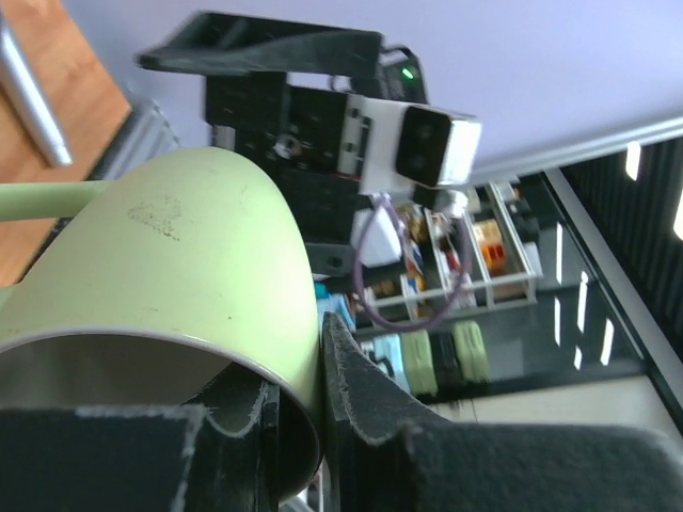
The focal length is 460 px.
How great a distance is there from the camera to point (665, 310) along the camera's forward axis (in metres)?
3.703

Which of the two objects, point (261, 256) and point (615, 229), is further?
point (615, 229)

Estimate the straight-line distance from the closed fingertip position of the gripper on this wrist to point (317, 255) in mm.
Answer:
132

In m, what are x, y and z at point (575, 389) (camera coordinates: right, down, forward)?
(1.766, 1.015, 3.590)

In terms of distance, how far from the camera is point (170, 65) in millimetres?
187

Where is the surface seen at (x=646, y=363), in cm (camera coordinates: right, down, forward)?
(225.7, 79.9, 355.5)

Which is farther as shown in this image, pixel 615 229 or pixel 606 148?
pixel 615 229

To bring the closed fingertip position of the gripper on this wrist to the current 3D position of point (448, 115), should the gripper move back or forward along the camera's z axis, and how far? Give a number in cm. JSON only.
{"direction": "forward", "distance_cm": 10.1}

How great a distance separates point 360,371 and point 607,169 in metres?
4.697

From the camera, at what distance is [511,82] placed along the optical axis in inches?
28.98

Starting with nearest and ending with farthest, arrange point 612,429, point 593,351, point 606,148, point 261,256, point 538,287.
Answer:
point 612,429 → point 261,256 → point 606,148 → point 593,351 → point 538,287

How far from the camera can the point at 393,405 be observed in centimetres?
7.5

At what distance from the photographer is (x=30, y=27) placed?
0.493 meters

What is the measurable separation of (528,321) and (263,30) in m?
4.125

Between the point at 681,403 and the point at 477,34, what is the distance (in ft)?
12.017

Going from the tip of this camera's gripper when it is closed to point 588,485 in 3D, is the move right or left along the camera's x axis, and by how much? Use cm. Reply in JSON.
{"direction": "right", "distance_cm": 2.9}

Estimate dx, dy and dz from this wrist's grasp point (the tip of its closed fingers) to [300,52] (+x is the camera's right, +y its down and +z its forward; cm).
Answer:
(-0.8, -11.8, 7.6)

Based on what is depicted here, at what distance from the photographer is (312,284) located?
12.9 centimetres

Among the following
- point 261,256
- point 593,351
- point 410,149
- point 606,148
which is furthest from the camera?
point 593,351

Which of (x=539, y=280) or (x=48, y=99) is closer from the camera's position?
(x=48, y=99)

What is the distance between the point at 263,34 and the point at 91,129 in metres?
0.422

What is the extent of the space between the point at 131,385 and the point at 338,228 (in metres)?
0.175

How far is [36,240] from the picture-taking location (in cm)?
43.8

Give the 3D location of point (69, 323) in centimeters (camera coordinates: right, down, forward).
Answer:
(-4.8, 1.2, 7.8)

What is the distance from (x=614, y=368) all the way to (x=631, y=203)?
4.429 ft

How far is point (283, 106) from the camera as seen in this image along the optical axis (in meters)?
0.263

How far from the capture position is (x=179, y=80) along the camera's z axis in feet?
2.327
